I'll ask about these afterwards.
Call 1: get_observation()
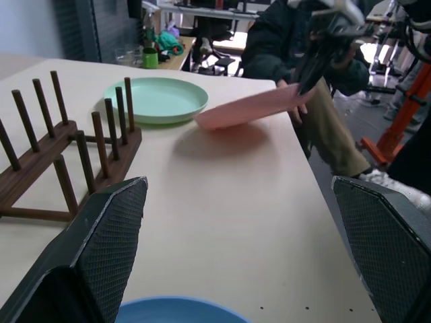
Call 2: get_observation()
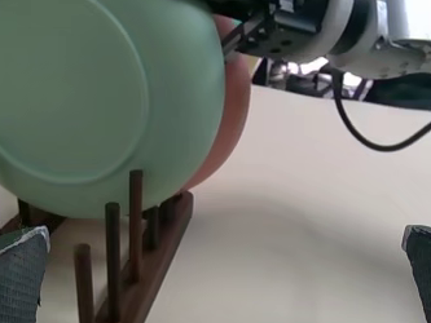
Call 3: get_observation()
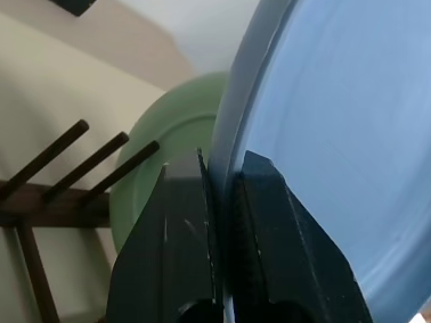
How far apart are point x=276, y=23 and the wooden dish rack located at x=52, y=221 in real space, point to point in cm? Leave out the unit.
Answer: 27.8
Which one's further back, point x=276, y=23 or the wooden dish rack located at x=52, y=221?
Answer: wooden dish rack located at x=52, y=221
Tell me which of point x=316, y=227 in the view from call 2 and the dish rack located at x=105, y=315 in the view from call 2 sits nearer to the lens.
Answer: dish rack located at x=105, y=315 in the view from call 2
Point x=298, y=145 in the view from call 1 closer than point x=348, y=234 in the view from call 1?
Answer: nope
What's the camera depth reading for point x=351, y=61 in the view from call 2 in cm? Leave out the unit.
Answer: 33.8
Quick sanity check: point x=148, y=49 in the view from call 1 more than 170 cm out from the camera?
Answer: nope
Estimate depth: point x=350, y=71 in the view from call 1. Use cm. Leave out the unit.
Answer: 86.1
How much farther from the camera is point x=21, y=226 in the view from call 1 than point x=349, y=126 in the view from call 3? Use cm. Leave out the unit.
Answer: 10.5
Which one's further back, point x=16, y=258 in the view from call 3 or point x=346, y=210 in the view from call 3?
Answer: point x=16, y=258 in the view from call 3
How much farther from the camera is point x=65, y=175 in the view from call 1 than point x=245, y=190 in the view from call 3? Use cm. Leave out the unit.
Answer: 13.2
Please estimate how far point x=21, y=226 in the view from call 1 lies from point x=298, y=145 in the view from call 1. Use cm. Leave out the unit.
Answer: 38.7
